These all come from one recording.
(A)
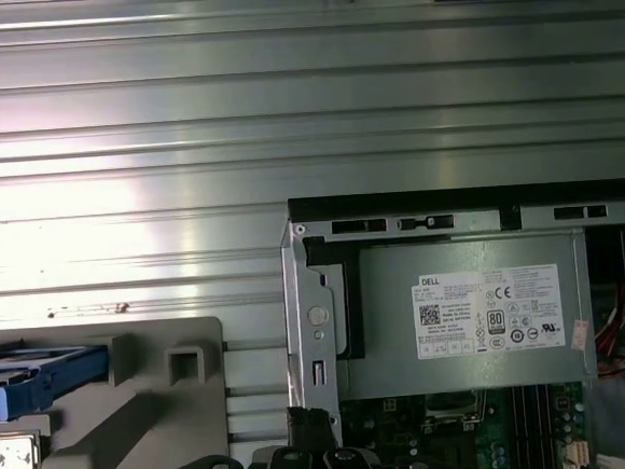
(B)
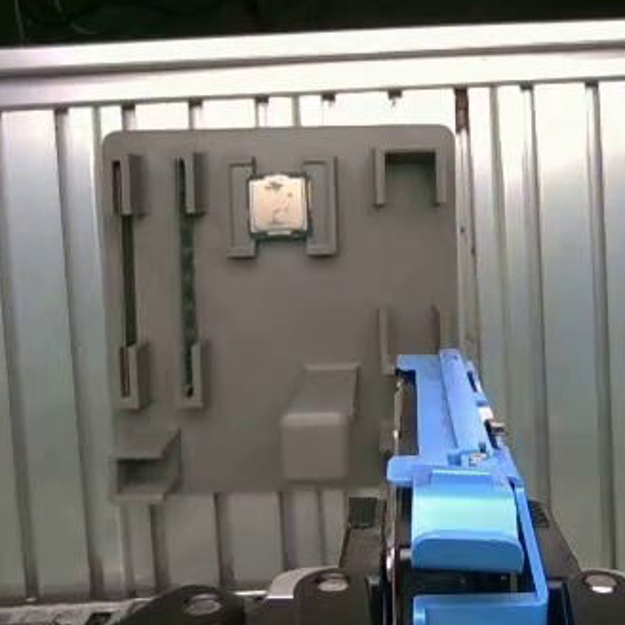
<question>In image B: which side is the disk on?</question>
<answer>right</answer>
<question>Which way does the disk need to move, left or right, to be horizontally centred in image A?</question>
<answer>right</answer>
